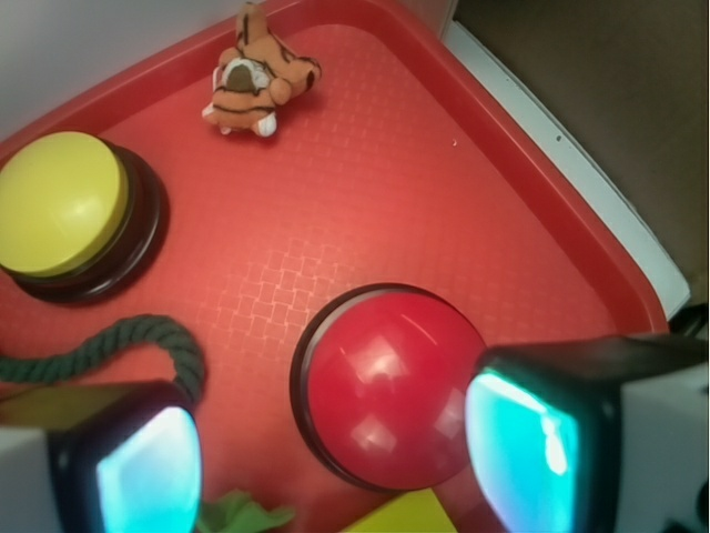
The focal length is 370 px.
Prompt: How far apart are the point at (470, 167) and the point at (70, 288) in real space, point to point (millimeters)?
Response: ~211 mm

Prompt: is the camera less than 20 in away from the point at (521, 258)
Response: yes

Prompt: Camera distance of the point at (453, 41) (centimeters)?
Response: ~22.3 cm

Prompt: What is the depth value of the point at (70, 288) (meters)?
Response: ~0.163 m

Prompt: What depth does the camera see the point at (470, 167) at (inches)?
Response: ~7.8 in

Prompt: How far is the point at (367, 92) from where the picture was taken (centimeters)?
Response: ~21.2 cm

